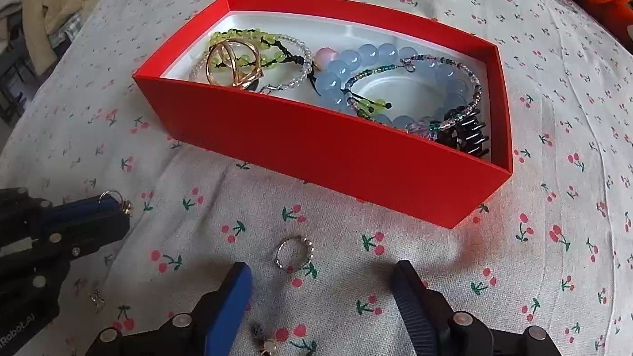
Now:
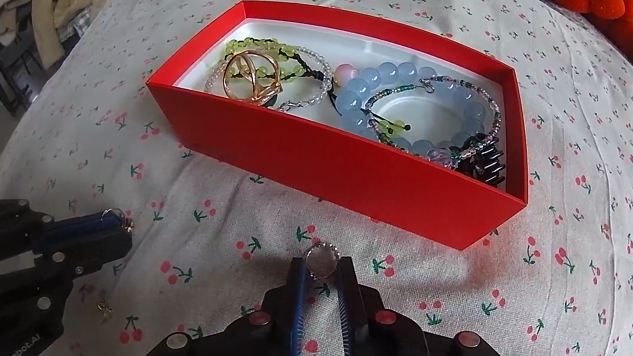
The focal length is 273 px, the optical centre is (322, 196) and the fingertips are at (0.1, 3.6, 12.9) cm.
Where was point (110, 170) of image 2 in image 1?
[101, 165]
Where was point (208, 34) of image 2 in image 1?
[192, 27]
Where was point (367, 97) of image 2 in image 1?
[346, 78]
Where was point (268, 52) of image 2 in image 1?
[250, 41]
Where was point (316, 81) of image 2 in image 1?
[297, 65]
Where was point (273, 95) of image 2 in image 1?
[254, 80]
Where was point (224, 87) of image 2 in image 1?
[207, 75]
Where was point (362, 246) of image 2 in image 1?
[350, 223]
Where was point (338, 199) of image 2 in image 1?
[323, 181]
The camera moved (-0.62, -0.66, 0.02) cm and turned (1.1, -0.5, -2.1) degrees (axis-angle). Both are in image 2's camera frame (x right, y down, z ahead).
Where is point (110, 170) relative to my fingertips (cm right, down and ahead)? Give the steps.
Same point in image 1: (101, 165)
Lens distortion: too large to triangulate
Depth by eye ≈ 14.4 cm
Right of the camera ≈ -14.5 cm
Down from the camera ≈ -1.8 cm
From the fingertips = (right, down, depth) - fingertips = (-14.5, -1.8, 14.4) - (0.1, 3.6, 12.9) = (-14.6, -5.4, 1.5) cm
Between the fingers? no
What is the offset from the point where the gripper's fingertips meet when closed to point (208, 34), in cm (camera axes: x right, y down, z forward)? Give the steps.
Same point in image 1: (192, 27)
Lens distortion: too large to triangulate
Depth by eye ≈ 13.3 cm
Right of the camera ≈ -6.9 cm
Down from the camera ≈ -9.8 cm
From the fingertips = (right, down, depth) - fingertips = (-6.9, -9.8, 13.3) - (0.1, 3.6, 12.9) = (-7.0, -13.4, 0.4) cm
Between the fingers? no
